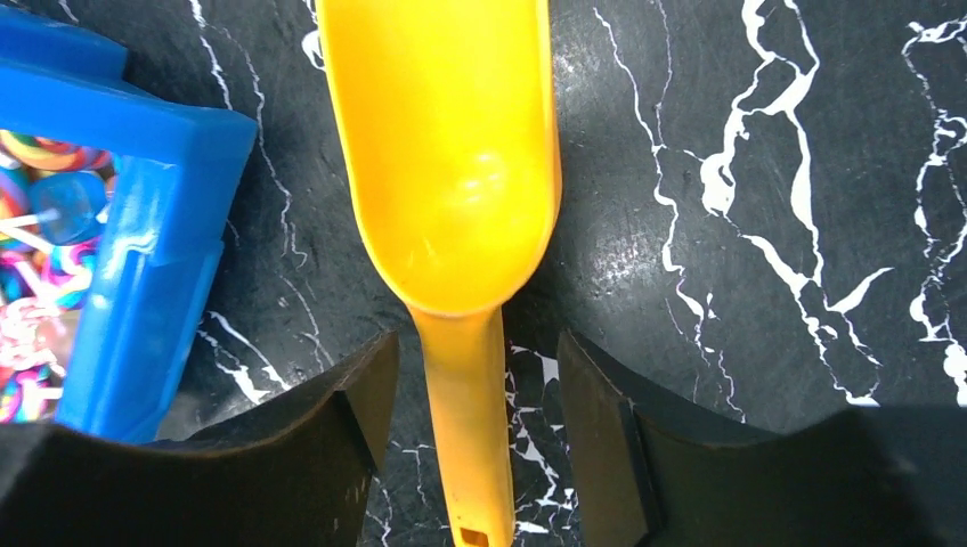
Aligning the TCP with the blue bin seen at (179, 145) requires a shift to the left.
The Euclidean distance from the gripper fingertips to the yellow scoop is 78 millimetres.
